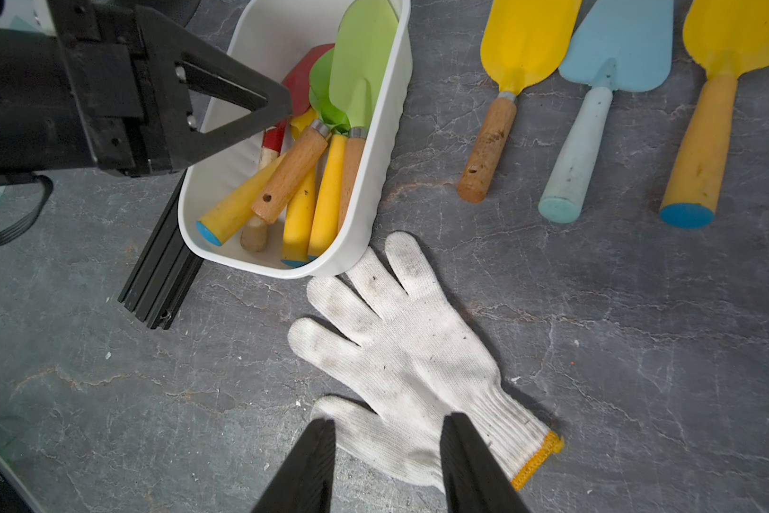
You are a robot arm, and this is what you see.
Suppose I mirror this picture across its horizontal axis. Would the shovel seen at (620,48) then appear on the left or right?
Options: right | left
right
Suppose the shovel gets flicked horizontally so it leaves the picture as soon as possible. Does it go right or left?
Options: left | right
right
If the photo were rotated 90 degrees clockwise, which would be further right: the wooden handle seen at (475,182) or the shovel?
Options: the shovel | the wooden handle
the shovel
